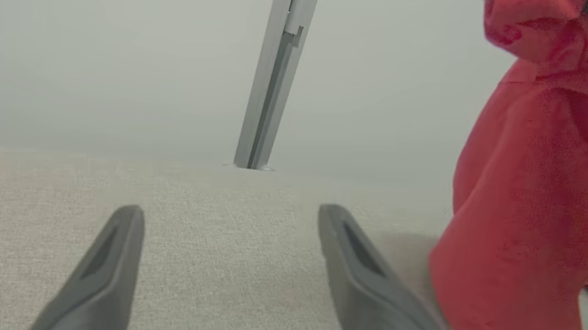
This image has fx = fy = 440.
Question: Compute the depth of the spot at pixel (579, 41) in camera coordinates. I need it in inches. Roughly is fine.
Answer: 9 inches

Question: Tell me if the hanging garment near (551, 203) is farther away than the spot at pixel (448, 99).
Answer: No

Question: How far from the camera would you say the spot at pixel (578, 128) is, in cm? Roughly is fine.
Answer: 24 centimetres

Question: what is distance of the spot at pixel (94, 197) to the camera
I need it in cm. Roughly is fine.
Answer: 35 centimetres

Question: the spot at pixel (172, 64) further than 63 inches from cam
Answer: No

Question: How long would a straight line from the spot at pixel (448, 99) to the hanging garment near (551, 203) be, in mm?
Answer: 676 millimetres

